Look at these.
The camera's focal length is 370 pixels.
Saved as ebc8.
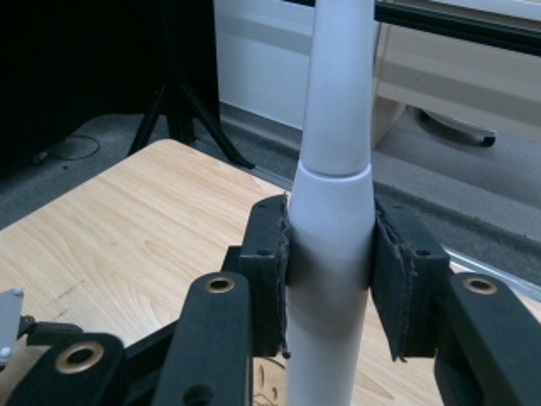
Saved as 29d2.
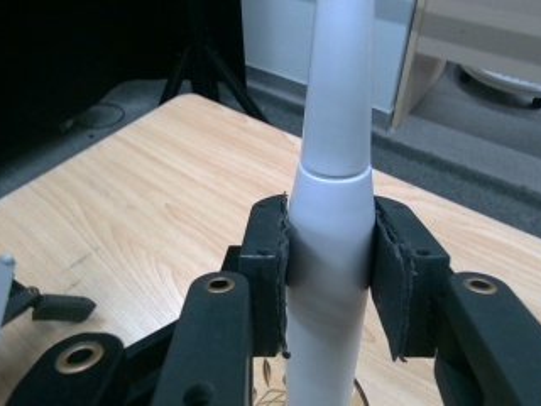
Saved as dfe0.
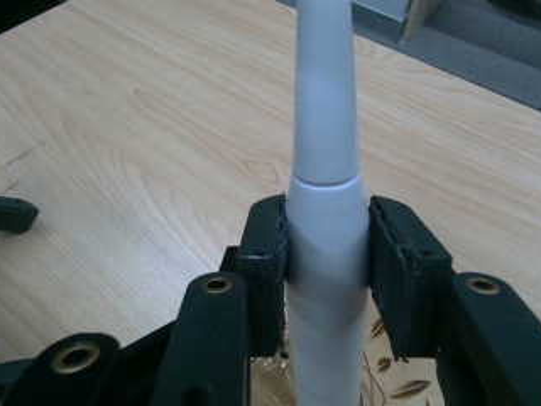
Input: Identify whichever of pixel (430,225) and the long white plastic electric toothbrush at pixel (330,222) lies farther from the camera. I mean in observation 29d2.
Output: Pixel (430,225)
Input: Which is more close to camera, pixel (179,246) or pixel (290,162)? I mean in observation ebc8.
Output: Pixel (179,246)
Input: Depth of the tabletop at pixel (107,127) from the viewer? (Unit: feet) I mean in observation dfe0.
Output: ~1.0 feet
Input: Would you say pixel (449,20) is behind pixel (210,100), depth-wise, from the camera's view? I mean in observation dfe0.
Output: Yes
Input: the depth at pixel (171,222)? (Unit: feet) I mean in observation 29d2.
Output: ~1.3 feet
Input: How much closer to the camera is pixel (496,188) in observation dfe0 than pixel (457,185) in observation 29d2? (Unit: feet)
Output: 3.2 feet
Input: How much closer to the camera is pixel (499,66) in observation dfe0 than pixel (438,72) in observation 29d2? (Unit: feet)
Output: 1.4 feet
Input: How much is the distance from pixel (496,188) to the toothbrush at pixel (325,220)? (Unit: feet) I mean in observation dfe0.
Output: ~0.7 feet
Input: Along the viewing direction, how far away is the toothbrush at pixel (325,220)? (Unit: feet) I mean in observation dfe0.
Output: ~0.3 feet
